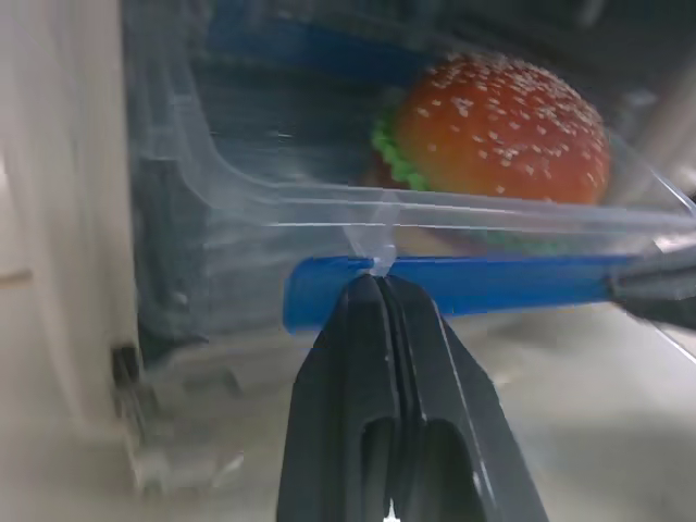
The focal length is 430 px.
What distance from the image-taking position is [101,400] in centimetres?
12.8

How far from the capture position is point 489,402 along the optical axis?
0.063 m

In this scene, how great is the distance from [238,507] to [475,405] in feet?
0.340

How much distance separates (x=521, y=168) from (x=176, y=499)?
0.163 metres

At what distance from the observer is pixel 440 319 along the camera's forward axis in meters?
0.076

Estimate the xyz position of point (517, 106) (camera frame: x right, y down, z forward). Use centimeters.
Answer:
(6.6, -6.1, 16.6)

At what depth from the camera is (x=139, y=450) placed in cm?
13.1

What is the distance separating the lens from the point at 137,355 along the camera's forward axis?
120mm

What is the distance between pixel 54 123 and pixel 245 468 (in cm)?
11.4

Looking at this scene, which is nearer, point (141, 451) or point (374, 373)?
point (374, 373)

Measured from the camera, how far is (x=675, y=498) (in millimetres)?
174

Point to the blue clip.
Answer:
[456,286]

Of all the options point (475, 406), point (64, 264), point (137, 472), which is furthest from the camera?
point (137, 472)

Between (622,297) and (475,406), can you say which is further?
(622,297)

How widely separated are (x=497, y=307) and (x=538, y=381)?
0.325ft

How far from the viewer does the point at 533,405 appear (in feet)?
0.625

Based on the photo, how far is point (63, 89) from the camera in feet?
0.236

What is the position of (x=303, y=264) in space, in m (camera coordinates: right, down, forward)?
(-0.010, 0.000, 0.097)
